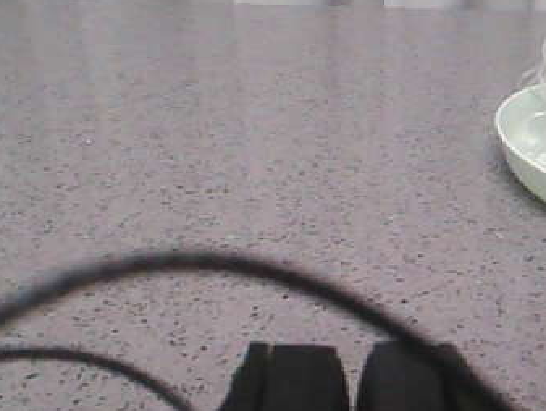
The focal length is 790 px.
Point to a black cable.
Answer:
(160, 266)

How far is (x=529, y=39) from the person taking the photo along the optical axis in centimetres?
60.4

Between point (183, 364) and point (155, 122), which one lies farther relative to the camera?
point (155, 122)

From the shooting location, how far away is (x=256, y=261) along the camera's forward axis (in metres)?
0.278

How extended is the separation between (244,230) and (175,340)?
0.077 metres

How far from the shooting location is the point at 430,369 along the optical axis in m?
0.106

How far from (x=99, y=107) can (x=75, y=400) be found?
0.849 feet

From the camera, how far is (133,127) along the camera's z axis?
43.3 centimetres

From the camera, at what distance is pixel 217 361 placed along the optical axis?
0.810ft

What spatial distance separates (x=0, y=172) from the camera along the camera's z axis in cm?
38.3

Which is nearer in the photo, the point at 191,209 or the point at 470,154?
the point at 191,209

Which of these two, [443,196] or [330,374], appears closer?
[330,374]

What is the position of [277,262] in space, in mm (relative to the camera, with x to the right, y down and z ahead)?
(2, 21, 296)

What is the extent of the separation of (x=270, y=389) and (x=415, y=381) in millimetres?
20

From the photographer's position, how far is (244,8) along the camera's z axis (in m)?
0.697

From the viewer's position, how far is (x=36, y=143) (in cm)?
41.3

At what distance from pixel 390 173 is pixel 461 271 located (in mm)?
93

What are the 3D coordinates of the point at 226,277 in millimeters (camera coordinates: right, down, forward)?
(-17, 26, 291)
